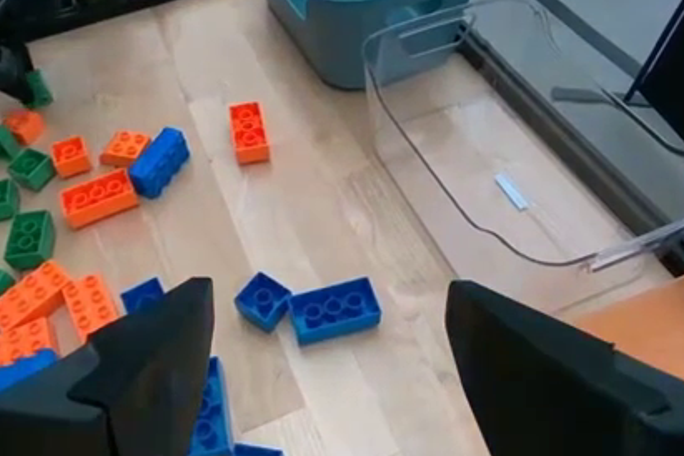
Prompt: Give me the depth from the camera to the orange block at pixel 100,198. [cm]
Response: about 48.5 cm

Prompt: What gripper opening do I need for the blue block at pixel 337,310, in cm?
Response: about 3.7 cm

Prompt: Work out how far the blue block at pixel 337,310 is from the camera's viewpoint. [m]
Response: about 0.408 m

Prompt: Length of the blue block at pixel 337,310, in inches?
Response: about 2.5 in

